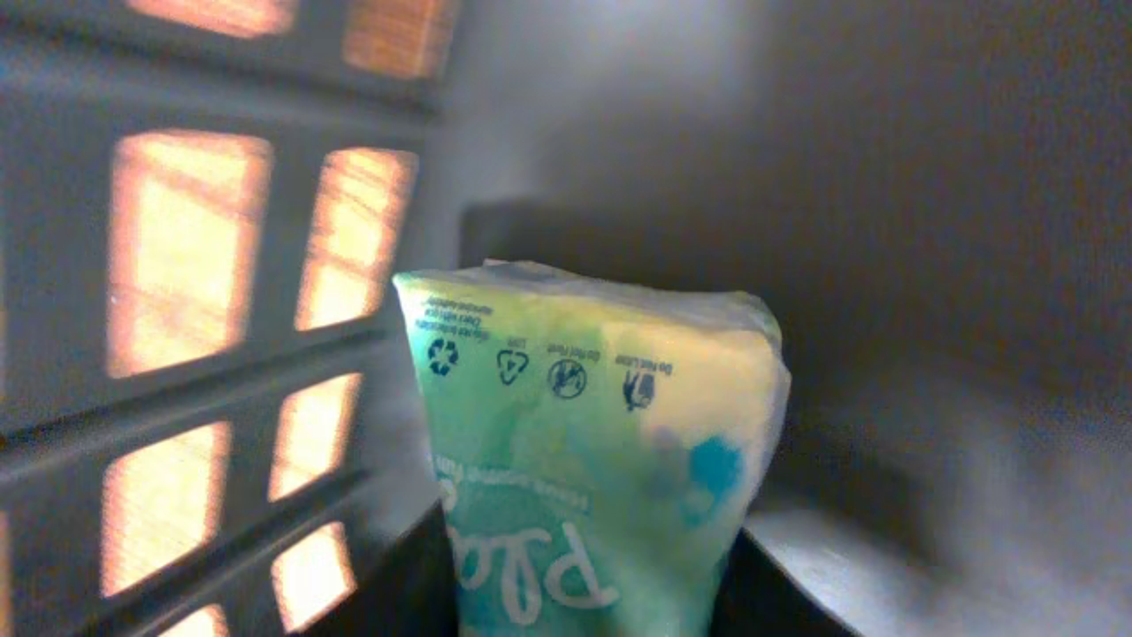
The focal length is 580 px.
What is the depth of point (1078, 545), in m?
0.08
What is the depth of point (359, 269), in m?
0.08
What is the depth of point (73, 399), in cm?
5.3
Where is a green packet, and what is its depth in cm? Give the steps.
Location: (584, 441)
Opposite edges: (430, 448), (773, 448)
Span in the image = 773 - 430 = 343 px
Actual span: about 4.1 cm
Depth = focal length * actual span / span in the image = 580 * 4.1 / 343 = 6.9 cm
